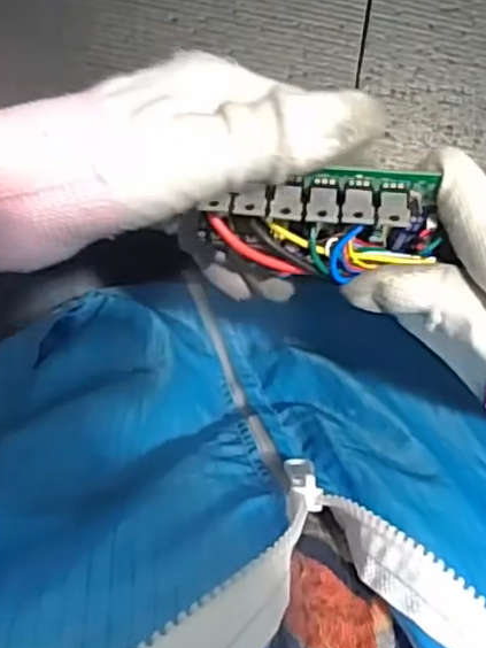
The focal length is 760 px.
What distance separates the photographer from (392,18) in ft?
1.226

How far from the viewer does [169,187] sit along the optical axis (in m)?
0.209

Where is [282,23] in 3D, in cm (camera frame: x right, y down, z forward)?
(2.0, -15.4, 37.3)

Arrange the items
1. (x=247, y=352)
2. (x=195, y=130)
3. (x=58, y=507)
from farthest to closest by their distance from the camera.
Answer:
1. (x=247, y=352)
2. (x=58, y=507)
3. (x=195, y=130)

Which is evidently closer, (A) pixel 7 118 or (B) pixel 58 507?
(A) pixel 7 118

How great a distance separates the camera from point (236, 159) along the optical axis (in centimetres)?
20.8

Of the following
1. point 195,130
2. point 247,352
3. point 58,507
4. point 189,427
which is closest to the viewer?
point 195,130

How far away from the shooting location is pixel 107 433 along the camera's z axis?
32.9cm

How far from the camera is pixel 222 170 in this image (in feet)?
0.682

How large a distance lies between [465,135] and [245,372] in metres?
0.173

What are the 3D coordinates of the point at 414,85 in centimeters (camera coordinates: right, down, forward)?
(8.9, -12.5, 37.7)

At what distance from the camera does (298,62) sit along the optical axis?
374mm

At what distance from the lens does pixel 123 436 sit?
33.5 cm

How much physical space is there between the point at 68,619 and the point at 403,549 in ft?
0.291

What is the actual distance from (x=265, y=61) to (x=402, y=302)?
7.18 inches

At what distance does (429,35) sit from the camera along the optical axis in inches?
14.75

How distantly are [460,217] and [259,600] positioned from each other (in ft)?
0.417

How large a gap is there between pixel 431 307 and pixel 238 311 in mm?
231

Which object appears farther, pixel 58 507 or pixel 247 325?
pixel 247 325

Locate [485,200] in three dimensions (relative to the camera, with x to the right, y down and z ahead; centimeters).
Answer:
(7.8, -3.9, 23.3)

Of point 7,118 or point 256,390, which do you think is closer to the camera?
point 7,118

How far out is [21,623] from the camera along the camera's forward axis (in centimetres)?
19.7

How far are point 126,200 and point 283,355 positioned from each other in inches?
8.32
